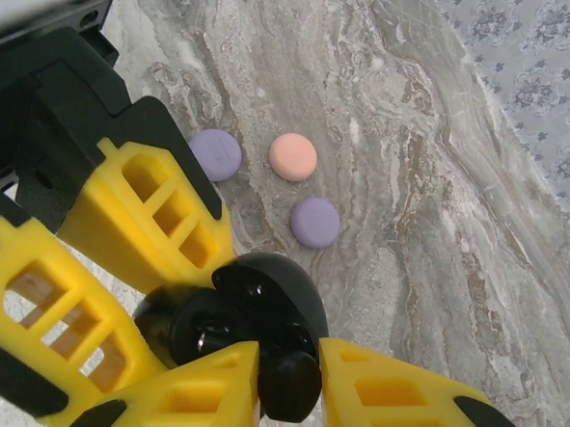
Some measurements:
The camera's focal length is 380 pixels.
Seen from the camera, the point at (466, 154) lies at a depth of 48.6 cm.
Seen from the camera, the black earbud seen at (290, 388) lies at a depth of 8.4 cm.
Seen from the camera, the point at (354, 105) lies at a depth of 44.2 cm.
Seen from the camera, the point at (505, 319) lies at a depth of 43.4 cm.
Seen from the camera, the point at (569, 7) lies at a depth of 44.9 cm.
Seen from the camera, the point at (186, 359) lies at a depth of 9.0 cm.
